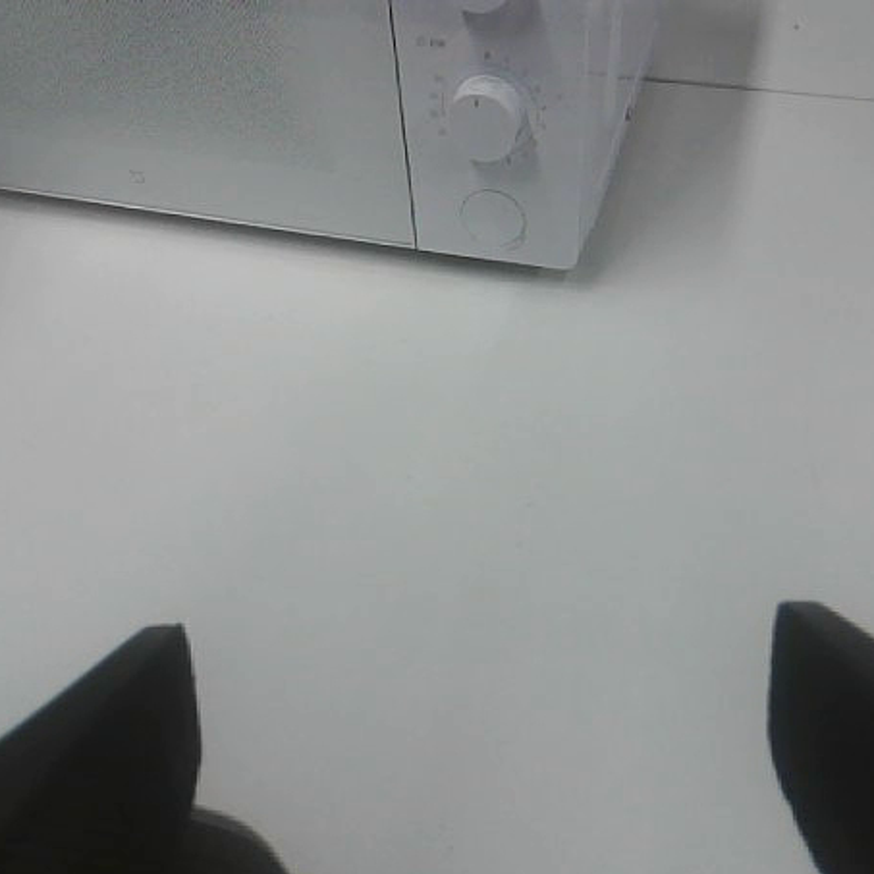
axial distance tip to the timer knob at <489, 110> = 375mm
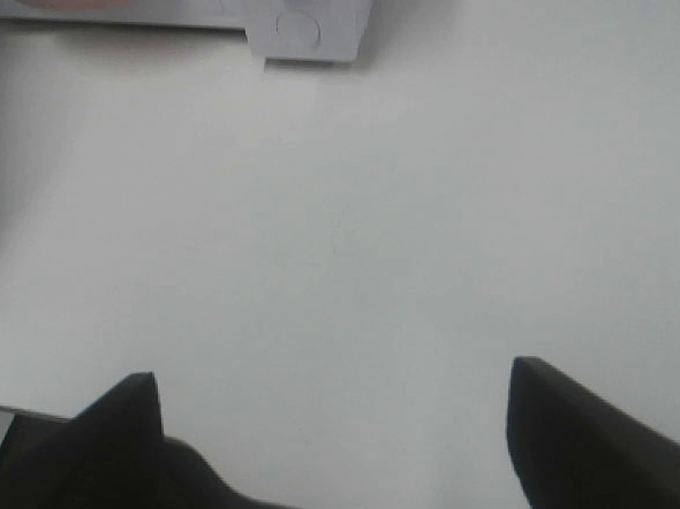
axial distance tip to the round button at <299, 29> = 398mm
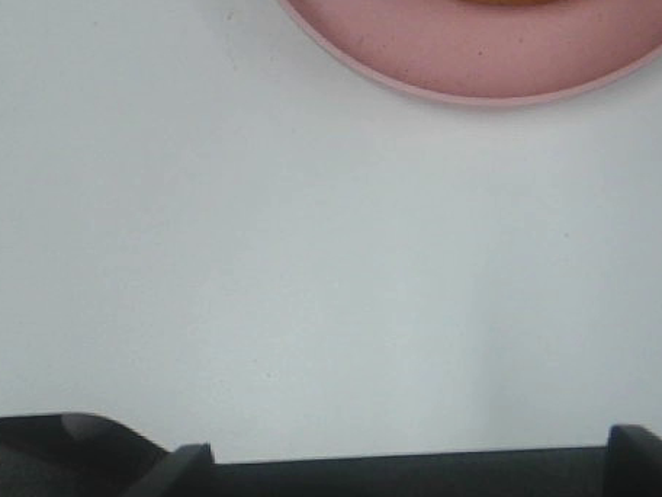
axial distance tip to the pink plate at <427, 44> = 212mm
